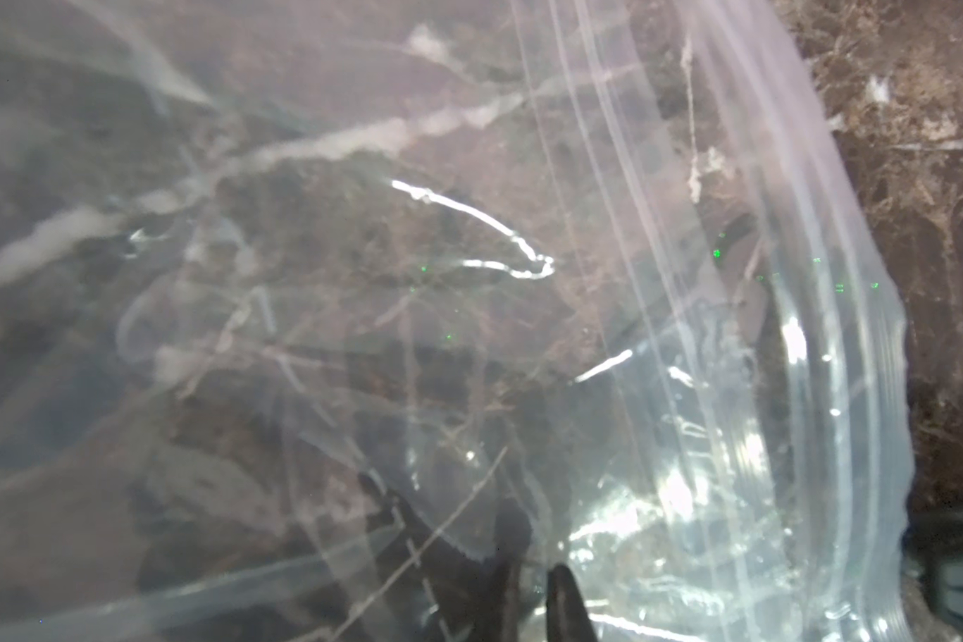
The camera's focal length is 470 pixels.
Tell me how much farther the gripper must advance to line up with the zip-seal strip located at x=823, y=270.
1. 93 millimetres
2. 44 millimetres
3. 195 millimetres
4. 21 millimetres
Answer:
2.
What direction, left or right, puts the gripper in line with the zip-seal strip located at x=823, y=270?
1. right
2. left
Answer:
1.
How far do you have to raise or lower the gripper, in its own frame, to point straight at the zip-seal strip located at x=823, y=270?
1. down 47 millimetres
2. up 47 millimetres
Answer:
2.
